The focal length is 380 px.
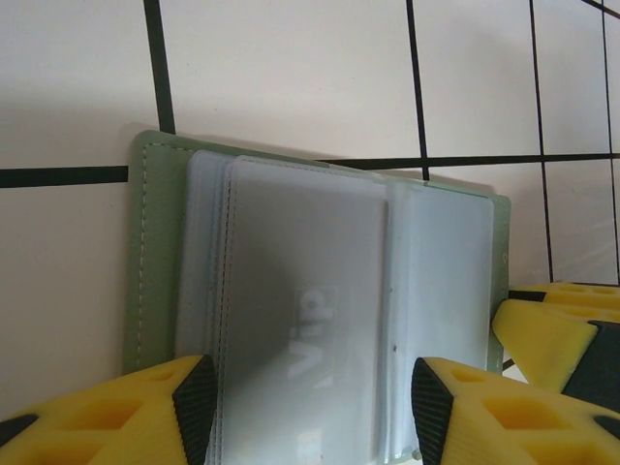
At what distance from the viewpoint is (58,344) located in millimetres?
84

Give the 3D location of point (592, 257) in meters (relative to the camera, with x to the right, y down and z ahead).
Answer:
(0.183, 0.014, 0.244)

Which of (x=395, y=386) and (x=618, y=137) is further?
(x=618, y=137)

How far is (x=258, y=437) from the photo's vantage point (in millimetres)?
101

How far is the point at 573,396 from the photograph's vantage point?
0.134 metres

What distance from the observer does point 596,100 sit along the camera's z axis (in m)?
0.251

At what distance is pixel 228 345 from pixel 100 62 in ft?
0.246

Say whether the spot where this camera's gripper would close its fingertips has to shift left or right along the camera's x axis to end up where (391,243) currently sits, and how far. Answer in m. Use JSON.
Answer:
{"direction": "right", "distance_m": 0.027}

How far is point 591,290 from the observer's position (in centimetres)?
17.3

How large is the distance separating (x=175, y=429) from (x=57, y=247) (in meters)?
0.048

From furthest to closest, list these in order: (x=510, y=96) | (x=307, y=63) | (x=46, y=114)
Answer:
(x=510, y=96)
(x=307, y=63)
(x=46, y=114)

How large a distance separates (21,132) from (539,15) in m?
0.248

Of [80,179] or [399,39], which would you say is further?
[399,39]

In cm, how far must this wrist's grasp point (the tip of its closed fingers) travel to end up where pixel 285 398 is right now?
1.8

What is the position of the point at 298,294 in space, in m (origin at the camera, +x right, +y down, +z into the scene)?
(-0.003, 0.017, 0.109)

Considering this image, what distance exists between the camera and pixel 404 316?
0.439 ft

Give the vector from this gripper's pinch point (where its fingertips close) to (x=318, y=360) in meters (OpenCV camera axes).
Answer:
(0.002, 0.003, 0.018)

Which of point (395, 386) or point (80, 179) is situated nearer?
point (80, 179)

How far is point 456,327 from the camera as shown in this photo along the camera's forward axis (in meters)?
0.153

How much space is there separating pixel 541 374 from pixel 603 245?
0.541 feet

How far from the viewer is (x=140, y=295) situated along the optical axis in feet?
0.303

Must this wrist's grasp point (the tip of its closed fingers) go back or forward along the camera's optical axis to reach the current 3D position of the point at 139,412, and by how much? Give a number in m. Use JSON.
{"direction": "back", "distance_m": 0.028}

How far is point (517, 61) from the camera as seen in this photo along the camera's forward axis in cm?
19.5

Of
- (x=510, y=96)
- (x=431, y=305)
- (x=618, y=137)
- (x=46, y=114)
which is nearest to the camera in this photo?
(x=46, y=114)

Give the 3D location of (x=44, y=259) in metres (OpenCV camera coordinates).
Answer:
(-0.058, 0.005, 0.083)

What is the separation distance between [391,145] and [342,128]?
0.078 ft

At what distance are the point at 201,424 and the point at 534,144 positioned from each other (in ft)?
0.684
